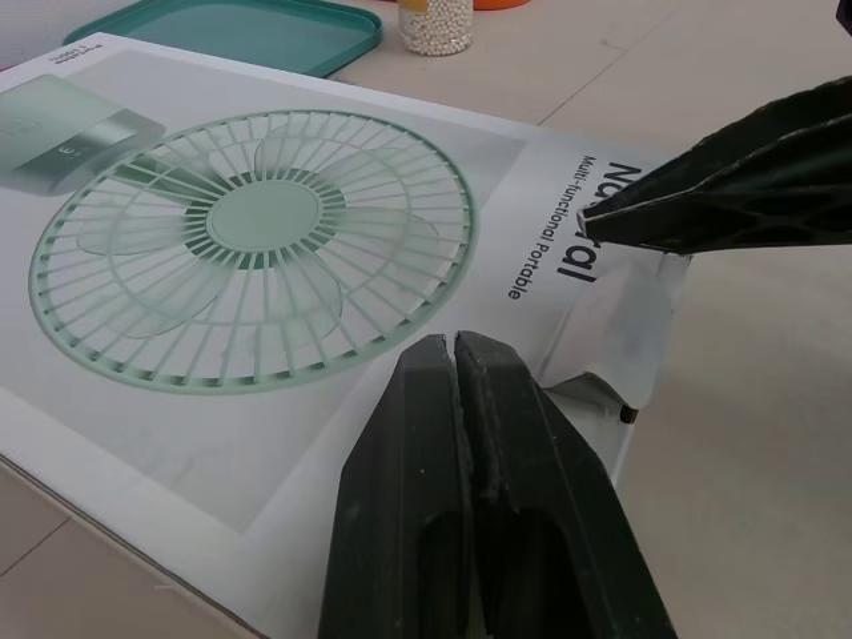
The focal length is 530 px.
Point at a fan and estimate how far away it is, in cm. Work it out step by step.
Position in the image: (261, 252)
Edges: (31, 298), (473, 209)
Size in pixels = sqrt((473 - 31)**2 + (298 - 209)**2) = 451 px
Actual size ~ 10.5 cm
Distance = focal length * actual size / size in pixels = 530 * 10.5 / 451 = 12.3 cm
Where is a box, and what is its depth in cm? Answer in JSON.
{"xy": [232, 240], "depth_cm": 12.9}
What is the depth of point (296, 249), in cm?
12.7
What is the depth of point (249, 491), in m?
0.09
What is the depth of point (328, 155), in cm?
15.2
